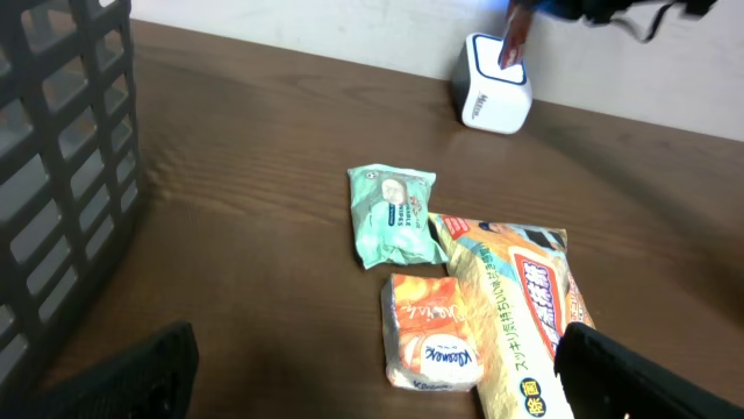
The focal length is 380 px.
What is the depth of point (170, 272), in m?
0.252
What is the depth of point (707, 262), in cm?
41.6
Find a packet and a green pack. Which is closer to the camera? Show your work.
Packet: pixel (507, 263), depth ≈ 25.9 cm
Green pack: pixel (391, 191), depth ≈ 31.7 cm
Comparison: 25.9 < 31.7
Closer to the camera: packet
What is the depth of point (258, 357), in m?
0.227
